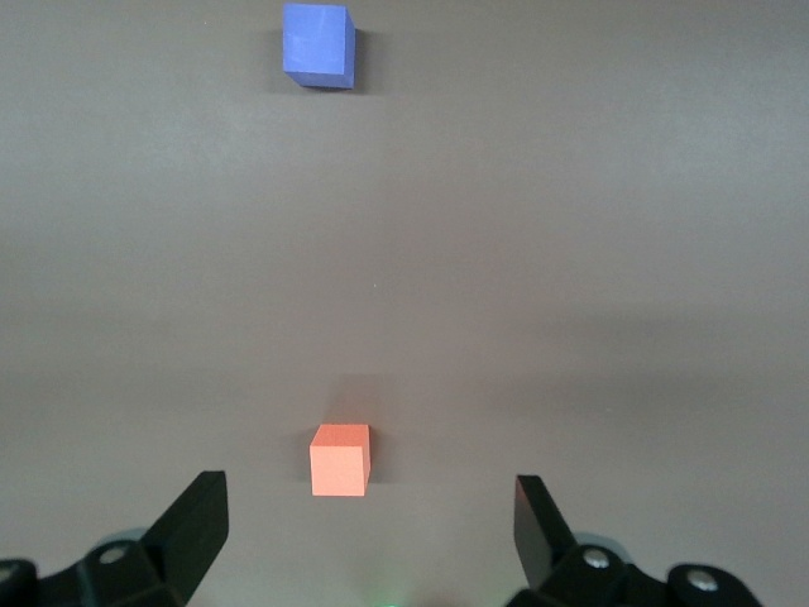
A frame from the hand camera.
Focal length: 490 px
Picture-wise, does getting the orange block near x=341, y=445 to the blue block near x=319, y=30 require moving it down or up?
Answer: up
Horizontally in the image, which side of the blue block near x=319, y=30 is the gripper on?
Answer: right
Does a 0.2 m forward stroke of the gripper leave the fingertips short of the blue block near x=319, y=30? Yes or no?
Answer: yes
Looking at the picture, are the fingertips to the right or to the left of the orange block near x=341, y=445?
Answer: right
